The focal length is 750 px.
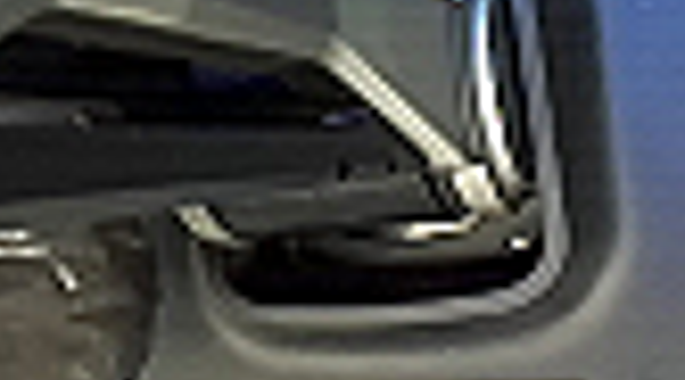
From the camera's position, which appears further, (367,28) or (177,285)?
(177,285)

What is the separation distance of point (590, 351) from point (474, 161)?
128mm

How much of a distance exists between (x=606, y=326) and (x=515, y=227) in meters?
0.07

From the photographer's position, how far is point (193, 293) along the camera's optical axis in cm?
48.0

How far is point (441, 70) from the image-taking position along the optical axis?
31.2cm

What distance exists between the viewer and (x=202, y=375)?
1.617ft

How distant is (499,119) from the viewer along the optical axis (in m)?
0.34

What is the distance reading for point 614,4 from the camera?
0.37m

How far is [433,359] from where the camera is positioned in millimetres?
415

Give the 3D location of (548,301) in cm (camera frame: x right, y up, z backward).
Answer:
(10.7, -5.8, -38.3)

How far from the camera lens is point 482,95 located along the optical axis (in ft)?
1.08

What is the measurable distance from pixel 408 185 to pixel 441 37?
0.230ft

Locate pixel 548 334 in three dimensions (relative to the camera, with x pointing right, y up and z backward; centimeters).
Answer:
(10.8, -7.6, -38.5)

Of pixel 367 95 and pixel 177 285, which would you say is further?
pixel 177 285

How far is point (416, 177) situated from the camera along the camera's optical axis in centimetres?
33.2

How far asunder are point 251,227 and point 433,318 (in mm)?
105

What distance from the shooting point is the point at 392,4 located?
0.29 metres

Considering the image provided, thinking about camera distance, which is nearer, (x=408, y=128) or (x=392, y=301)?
(x=408, y=128)

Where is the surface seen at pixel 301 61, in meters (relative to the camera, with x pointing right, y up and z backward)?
(-0.014, 0.044, -0.258)

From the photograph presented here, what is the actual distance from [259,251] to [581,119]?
0.673ft

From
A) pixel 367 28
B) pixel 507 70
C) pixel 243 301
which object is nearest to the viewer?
pixel 367 28

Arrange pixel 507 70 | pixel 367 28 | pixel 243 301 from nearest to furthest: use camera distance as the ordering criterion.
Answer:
pixel 367 28
pixel 507 70
pixel 243 301

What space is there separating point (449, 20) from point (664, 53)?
121 millimetres
